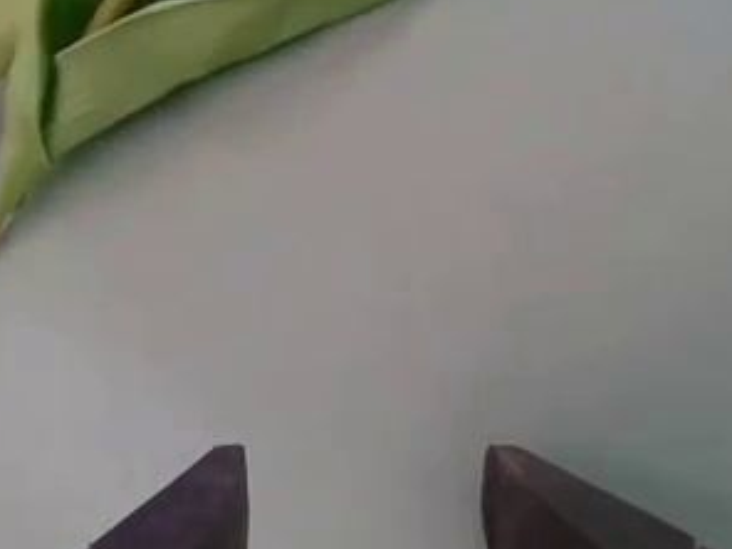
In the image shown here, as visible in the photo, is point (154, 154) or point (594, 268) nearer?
point (594, 268)

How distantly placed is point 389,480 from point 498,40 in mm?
67

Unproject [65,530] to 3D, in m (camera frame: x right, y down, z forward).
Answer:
(-0.075, 0.064, 0.190)

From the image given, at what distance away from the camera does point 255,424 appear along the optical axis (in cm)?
14.6

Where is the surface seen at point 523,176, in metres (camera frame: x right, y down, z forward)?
(0.021, -0.013, 0.111)

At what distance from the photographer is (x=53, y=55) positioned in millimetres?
152

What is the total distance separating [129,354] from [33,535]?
7.0cm

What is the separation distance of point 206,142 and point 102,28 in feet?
0.088

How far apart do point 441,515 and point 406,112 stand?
6.1cm

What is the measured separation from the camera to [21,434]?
20.3cm

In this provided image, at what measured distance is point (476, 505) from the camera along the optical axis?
0.384ft

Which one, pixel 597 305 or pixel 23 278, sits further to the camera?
pixel 23 278

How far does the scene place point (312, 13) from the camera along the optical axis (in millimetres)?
128

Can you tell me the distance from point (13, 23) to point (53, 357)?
0.250ft

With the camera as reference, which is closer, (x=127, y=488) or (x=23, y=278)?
(x=127, y=488)

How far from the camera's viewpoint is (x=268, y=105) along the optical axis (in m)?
0.141

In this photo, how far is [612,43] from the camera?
103 mm

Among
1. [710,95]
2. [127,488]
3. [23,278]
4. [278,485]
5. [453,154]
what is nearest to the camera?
[710,95]

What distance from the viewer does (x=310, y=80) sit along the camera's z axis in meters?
0.134

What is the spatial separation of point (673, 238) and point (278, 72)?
0.236ft

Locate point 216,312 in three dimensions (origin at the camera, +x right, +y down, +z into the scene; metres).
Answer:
(-0.029, 0.007, 0.152)

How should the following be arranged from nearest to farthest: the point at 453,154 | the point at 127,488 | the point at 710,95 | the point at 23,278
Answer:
the point at 710,95 → the point at 453,154 → the point at 127,488 → the point at 23,278

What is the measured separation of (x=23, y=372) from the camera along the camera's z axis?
0.200 metres
